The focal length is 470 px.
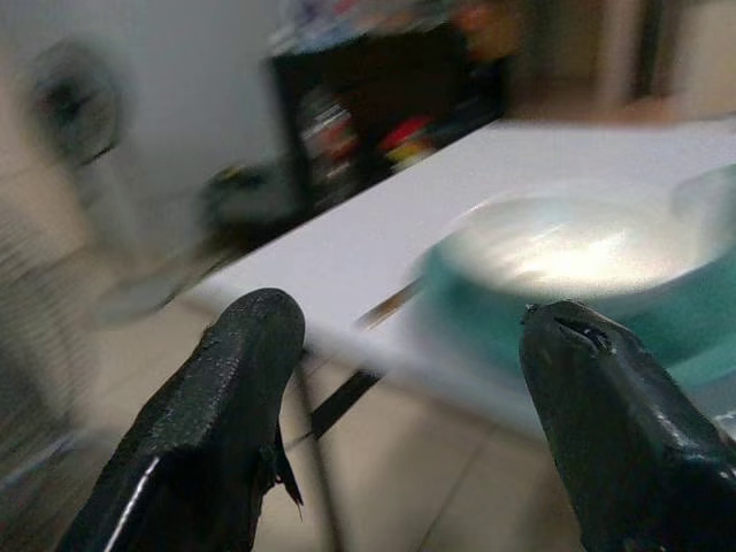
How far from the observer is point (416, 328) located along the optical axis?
35.1cm

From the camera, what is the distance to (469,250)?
31.5cm

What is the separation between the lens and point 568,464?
0.255 ft

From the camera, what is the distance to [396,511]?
35.21 inches

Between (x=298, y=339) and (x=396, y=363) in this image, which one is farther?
(x=396, y=363)

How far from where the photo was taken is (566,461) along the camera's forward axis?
7.9cm

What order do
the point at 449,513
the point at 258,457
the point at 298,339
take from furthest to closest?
the point at 449,513, the point at 298,339, the point at 258,457

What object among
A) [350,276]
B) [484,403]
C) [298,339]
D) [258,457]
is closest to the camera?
[258,457]

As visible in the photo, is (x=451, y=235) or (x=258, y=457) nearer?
(x=258, y=457)

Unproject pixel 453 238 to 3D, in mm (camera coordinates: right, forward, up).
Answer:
(55, 315, 26)

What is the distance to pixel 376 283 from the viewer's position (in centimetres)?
41.5

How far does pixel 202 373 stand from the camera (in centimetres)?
6.7

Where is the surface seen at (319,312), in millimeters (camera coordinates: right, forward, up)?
(-44, 395, -29)

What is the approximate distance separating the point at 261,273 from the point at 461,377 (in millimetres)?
251

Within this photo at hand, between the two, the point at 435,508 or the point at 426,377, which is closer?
the point at 426,377

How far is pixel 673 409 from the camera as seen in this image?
2.39 inches

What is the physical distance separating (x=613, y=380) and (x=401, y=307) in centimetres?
30.9

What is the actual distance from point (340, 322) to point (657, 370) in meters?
0.318

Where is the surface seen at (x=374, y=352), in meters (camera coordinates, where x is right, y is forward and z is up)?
(0.002, 0.339, -0.054)

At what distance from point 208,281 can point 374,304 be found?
0.189 metres

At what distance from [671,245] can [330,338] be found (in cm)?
24.1

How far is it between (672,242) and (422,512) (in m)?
0.754

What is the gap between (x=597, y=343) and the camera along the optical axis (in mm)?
74
